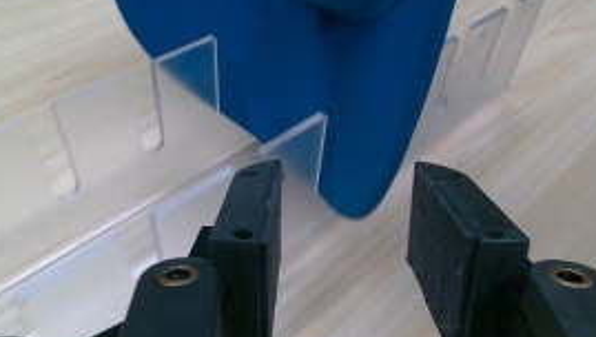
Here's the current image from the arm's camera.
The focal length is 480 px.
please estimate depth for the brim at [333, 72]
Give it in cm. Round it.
I'd estimate 17 cm.

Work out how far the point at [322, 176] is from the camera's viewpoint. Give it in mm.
Maybe 184 mm.

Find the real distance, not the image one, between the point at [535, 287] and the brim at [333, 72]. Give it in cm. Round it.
Close to 11 cm.

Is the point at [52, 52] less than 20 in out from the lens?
Yes.

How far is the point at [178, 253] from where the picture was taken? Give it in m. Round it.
It's roughly 0.15 m from the lens.

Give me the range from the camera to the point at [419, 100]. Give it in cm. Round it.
Estimated at 14 cm.

